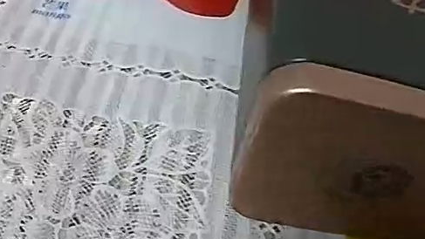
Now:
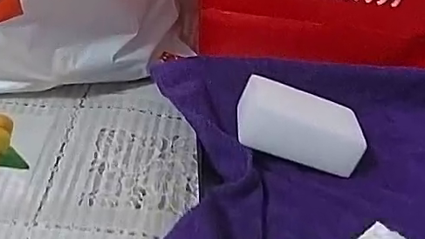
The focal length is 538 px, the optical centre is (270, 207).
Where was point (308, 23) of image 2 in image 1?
out of view
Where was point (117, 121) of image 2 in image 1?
out of view
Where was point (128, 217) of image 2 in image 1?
out of view
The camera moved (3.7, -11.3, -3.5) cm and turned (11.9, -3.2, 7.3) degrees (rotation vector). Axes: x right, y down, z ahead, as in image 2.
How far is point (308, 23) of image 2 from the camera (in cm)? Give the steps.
Same point in image 1: out of view, so can't triangulate
Depth ≈ 42.5 cm
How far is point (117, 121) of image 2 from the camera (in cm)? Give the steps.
Same point in image 1: out of view, so can't triangulate
Depth ≈ 38.5 cm
